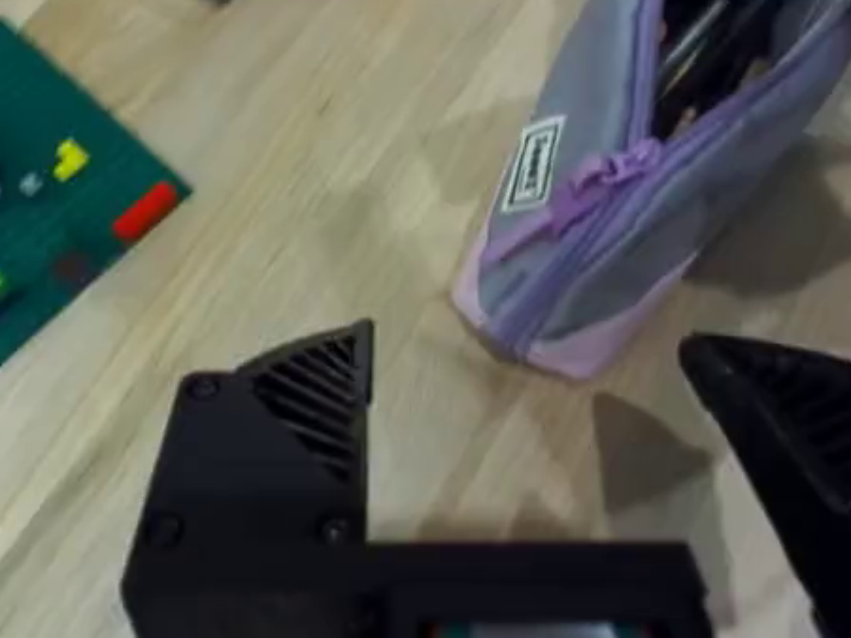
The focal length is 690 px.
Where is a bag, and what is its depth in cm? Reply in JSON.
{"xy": [616, 201], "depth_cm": 23.1}
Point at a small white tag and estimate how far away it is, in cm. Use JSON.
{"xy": [533, 168], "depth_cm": 27.1}
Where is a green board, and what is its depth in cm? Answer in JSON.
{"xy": [8, 97], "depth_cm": 35.8}
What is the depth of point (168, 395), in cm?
30.1
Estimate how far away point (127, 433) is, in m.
0.29
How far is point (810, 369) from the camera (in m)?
0.18
